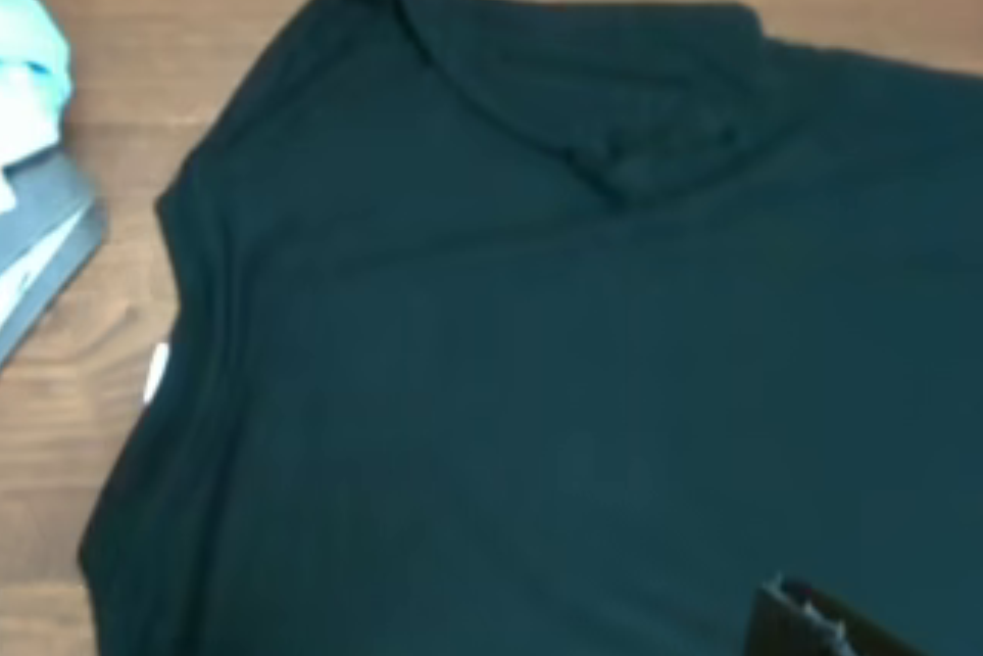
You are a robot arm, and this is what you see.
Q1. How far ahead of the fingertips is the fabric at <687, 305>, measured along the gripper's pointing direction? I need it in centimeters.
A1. It's 36.1 cm.

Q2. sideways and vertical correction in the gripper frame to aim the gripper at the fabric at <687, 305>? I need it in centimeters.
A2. Shift 15.4 cm right and 16.3 cm down.

